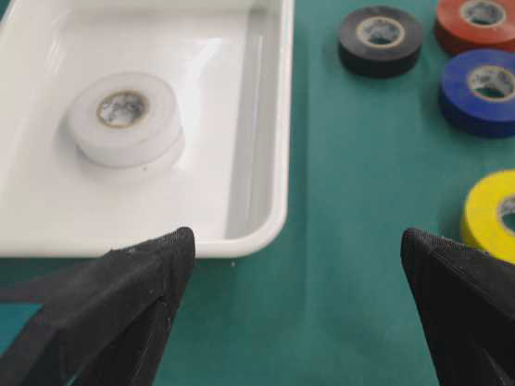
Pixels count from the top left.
How broad is the white tape roll?
A. 5.0 inches
B. 2.9 inches
-> B
distance camera the white tape roll
A. 17.0 inches
B. 9.9 inches
C. 5.8 inches
-> A
Range to the white case?
A. 7.7 inches
B. 3.9 inches
C. 15.3 inches
-> C
